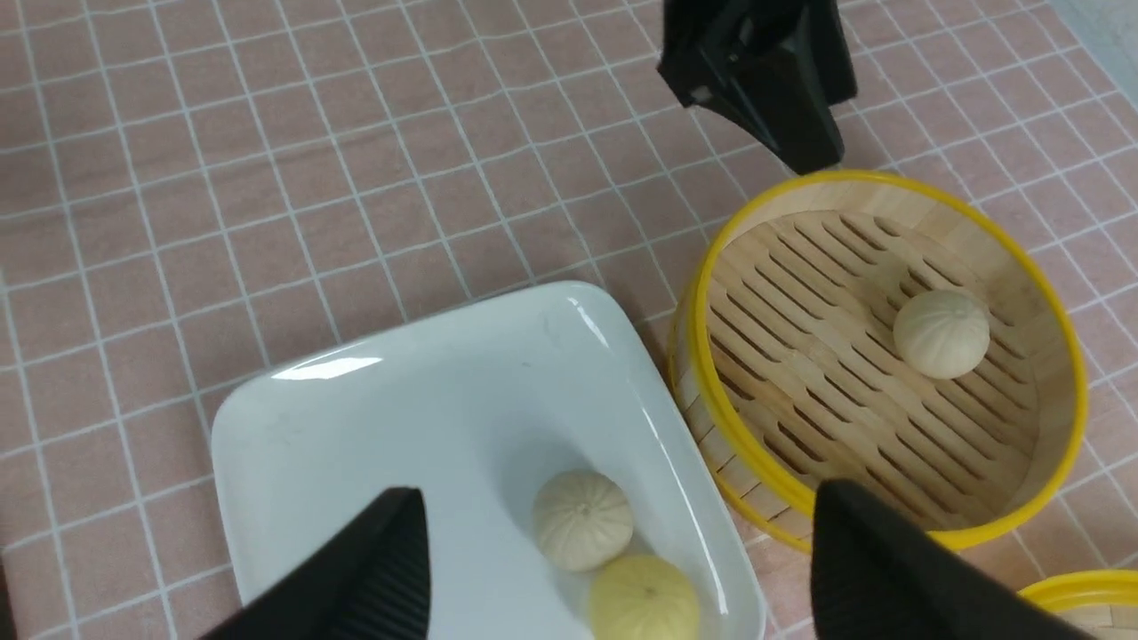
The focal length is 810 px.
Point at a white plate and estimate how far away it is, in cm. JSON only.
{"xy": [401, 418], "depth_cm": 45.0}
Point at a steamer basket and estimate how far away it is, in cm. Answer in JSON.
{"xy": [710, 390], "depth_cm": 41.8}
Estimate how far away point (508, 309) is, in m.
0.475
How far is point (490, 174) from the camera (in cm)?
53.4
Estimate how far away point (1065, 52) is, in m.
0.662
